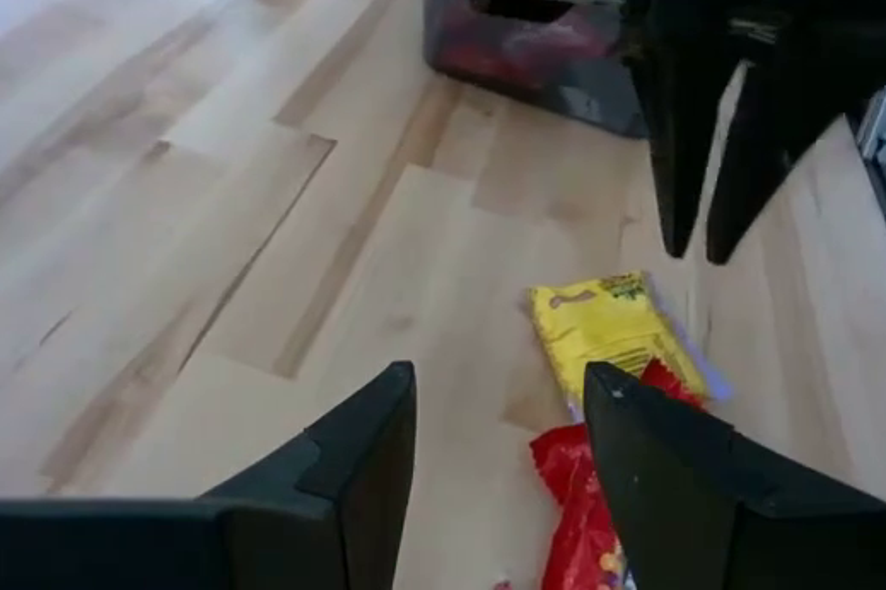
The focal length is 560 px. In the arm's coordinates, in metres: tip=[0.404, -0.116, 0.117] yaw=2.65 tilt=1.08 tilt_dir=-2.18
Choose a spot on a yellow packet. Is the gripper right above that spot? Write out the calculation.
Yellow packet: at (605, 331)
Where the gripper would land: (409, 552)
Gap right in the image ≈ 0.082 m
Gap up in the image ≈ 0.095 m
Image right, in the arm's axes = (cos(yaw), sin(yaw)) = (cos(2.65), sin(2.65)) = (-0.882, 0.472)
Image up, in the arm's axes = (-sin(yaw), cos(yaw)) = (-0.472, -0.882)
Move = gap right · image right + gap up · image up = 0.082 · (-0.882, 0.472) + 0.095 · (-0.472, -0.882) = (-0.117, -0.045) m
New position = tip + move = (0.404, -0.116) + (-0.117, -0.045) = (0.287, -0.161) m
Length of the move = √((-0.117)² + (-0.045)²) = 0.125 m
Lined up (within 0.02 m)? 0.125 ≥ 0.02, so no
